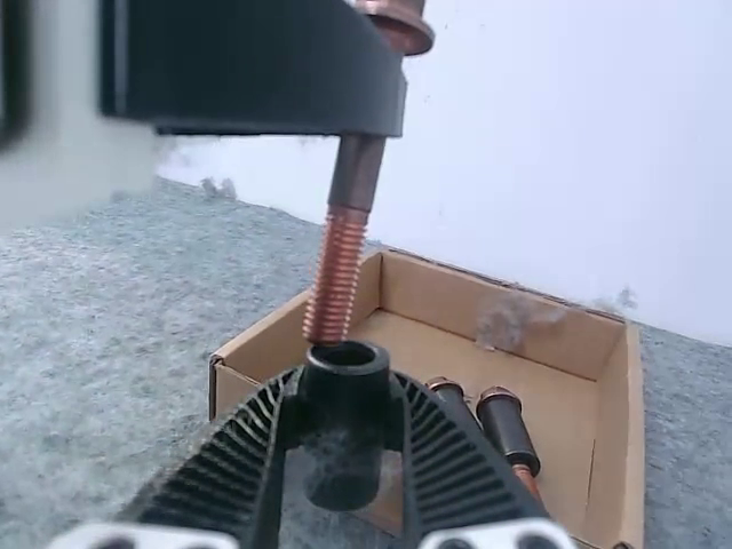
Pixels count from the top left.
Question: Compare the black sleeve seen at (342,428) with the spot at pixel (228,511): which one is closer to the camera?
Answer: the spot at pixel (228,511)

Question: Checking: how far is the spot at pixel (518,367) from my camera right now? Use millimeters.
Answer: approximately 291 mm

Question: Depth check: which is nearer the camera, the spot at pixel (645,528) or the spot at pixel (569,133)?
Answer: the spot at pixel (645,528)

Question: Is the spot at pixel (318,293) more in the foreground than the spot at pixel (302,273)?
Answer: yes

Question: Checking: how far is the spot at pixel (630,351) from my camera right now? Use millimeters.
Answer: approximately 243 mm

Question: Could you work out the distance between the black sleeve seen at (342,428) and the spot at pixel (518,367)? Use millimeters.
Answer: approximately 204 mm

